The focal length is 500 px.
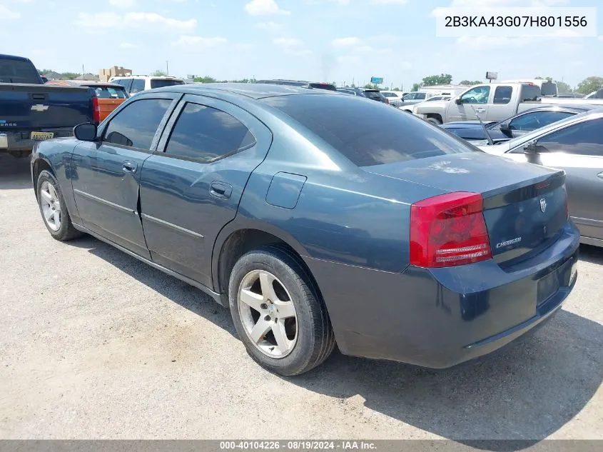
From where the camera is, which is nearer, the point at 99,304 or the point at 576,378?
the point at 576,378

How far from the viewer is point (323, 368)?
2.98 metres

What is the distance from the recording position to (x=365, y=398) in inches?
107

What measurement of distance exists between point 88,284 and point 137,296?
530 mm

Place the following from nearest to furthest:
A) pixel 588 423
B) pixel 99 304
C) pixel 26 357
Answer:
pixel 588 423 → pixel 26 357 → pixel 99 304

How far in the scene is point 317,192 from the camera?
2.50 metres

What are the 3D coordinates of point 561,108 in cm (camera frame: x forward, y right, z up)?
(705, 368, 166)

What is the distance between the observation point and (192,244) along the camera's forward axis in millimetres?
3244

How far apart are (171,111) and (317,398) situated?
221cm

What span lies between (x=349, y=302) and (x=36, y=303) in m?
2.61

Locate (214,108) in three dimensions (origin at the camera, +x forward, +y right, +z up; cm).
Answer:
(330, -57, 78)

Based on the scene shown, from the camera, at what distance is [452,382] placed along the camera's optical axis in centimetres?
284

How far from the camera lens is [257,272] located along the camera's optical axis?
2844 mm

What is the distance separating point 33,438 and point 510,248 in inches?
96.8

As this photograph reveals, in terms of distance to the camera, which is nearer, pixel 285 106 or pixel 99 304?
pixel 285 106

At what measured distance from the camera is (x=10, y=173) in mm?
9203

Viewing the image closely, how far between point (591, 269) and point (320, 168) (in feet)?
11.0

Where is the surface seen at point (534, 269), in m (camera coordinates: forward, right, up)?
(2.44, 1.14, -0.21)

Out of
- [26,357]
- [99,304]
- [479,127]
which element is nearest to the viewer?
[26,357]

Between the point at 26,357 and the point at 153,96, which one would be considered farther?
the point at 153,96

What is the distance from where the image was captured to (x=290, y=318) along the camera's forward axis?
9.14 feet

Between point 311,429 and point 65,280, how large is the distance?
9.03 feet

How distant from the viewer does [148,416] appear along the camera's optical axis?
2537mm
